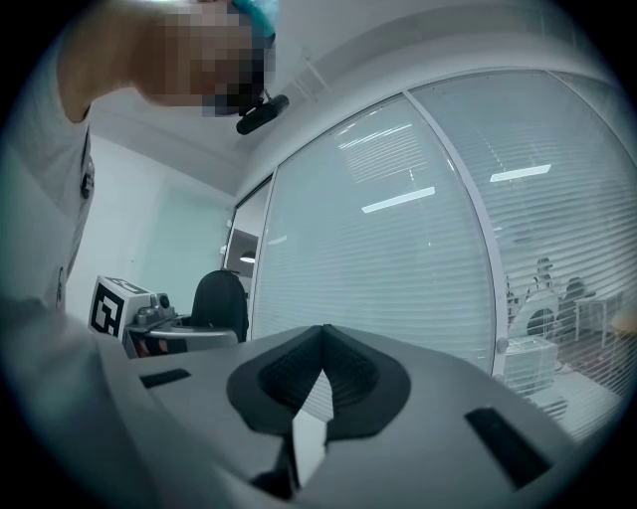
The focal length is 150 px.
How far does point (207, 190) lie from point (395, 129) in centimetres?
196.2

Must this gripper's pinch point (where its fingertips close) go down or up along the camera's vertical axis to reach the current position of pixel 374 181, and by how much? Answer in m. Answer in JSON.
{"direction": "up", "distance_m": 0.335}

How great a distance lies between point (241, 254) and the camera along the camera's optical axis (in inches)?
79.64

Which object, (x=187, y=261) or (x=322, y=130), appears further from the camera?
(x=187, y=261)

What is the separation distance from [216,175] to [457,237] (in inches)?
96.59

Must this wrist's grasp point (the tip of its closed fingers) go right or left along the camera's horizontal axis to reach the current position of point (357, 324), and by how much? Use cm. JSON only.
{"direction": "right", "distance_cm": 12.9}

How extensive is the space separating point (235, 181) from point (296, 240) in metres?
1.838

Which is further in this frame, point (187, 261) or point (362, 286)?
point (187, 261)

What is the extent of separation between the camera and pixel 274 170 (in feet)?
3.824

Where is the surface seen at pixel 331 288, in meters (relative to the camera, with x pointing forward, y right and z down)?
(0.548, 0.044, 0.131)

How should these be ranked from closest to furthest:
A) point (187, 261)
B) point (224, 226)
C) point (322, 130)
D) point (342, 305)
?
point (342, 305), point (322, 130), point (187, 261), point (224, 226)

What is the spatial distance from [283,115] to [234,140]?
2.762 feet

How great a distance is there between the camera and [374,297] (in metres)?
0.440

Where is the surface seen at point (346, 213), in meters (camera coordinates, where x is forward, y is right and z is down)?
(0.588, 0.108, -0.162)

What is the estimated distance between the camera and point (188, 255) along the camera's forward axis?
4.178 feet

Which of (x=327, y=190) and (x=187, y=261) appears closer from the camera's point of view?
(x=327, y=190)

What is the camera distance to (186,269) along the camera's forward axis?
124.1 cm

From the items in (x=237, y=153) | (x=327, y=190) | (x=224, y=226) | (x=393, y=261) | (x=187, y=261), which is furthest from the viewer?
(x=237, y=153)

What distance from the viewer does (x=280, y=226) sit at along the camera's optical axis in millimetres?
875

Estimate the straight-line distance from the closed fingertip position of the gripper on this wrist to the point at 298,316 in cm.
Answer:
56.5

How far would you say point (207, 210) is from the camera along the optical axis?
58.12 inches

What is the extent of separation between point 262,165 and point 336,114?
93.2 centimetres

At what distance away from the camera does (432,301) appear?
336 mm

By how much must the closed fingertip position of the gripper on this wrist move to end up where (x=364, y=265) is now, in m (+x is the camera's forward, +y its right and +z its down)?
(0.382, 0.156, -0.011)

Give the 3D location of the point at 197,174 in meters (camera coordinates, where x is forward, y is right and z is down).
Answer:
(1.477, -1.559, -1.009)

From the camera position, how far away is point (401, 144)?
48.7 cm

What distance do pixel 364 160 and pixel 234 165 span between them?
216.5cm
